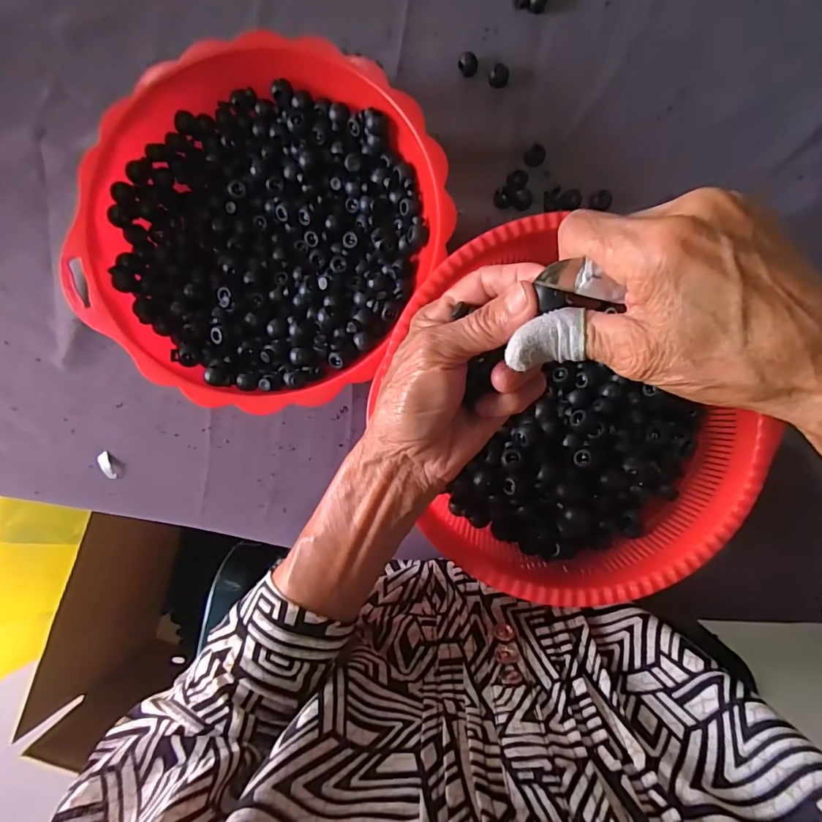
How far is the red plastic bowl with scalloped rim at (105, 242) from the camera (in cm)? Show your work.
Opposite edges: (69, 227), (456, 227)
Actual size ≈ 28.3 cm
Size in the image = 456 - 69 = 387 px
Focal length ≈ 480 px
Depth = focal length * actual size / size in the image = 480 * 28.3 / 387 = 35.1 cm
